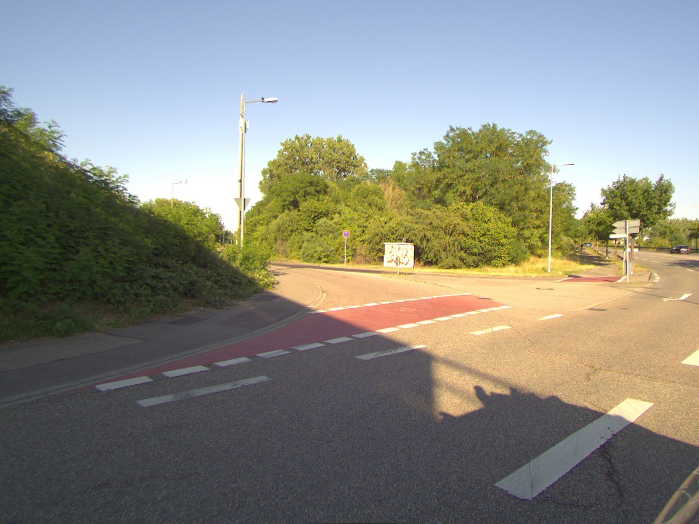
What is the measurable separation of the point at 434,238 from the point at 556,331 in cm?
2821

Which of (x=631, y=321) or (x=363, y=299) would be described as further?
(x=363, y=299)

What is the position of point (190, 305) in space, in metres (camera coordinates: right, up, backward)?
(-3.74, -0.99, -10.35)

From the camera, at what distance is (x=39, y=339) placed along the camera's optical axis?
22.2 feet

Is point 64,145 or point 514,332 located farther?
point 64,145

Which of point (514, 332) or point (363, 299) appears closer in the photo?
point (514, 332)

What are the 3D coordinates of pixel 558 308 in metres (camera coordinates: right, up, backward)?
(6.07, -1.28, -12.44)

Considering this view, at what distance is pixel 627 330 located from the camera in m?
8.77

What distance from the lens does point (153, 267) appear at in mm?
10819

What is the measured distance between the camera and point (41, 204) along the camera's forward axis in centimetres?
884

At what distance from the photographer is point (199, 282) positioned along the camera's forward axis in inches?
419

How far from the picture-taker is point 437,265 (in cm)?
3717

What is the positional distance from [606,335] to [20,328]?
10066 mm

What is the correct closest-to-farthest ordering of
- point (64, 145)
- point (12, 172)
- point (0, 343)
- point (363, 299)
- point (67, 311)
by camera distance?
point (0, 343) < point (67, 311) < point (12, 172) < point (363, 299) < point (64, 145)

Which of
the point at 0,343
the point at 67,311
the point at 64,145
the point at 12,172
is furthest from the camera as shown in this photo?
the point at 64,145

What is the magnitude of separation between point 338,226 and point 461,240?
13202mm

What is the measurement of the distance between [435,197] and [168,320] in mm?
47235

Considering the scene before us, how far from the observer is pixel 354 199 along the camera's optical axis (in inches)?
1796

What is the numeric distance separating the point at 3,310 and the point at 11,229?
162cm

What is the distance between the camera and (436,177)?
4947cm

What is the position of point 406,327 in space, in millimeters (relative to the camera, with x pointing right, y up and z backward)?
(1160, -1278, -8824)

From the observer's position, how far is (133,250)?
32.7ft

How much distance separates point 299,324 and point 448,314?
381 cm
